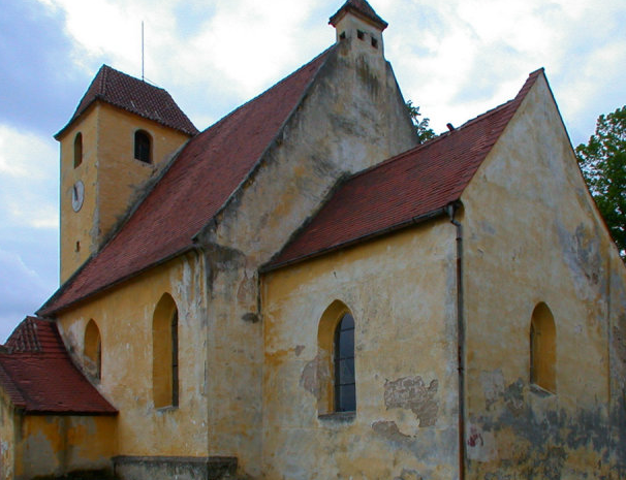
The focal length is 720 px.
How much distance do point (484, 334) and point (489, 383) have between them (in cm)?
84

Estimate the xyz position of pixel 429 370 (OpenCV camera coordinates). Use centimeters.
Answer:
(200, 224, 1230)

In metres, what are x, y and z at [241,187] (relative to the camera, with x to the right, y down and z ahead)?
(-1.61, -1.19, 16.31)

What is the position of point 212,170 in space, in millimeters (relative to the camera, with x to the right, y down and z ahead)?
(-2766, -1903, 19951)

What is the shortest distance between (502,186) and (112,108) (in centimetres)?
1564

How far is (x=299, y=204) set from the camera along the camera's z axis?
17280 millimetres

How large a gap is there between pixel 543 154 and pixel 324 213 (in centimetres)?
518

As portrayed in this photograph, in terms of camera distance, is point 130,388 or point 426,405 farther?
point 130,388

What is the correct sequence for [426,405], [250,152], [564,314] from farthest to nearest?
1. [250,152]
2. [564,314]
3. [426,405]

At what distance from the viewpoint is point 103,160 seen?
24.4 metres

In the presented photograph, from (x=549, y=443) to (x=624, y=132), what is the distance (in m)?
19.4

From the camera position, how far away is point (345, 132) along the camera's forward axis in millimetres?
18792

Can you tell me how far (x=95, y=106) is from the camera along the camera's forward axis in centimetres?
2479

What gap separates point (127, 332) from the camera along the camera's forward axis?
18.6 metres

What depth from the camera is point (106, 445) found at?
18680mm

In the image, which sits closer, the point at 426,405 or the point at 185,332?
the point at 426,405

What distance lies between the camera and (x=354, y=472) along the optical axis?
44.0 feet

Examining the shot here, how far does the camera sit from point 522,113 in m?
14.8

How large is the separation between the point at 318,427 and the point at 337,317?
7.43ft

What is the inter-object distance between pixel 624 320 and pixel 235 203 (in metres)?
9.57

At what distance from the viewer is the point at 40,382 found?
63.8 feet

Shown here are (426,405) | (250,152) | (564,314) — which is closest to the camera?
(426,405)

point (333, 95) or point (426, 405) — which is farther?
point (333, 95)
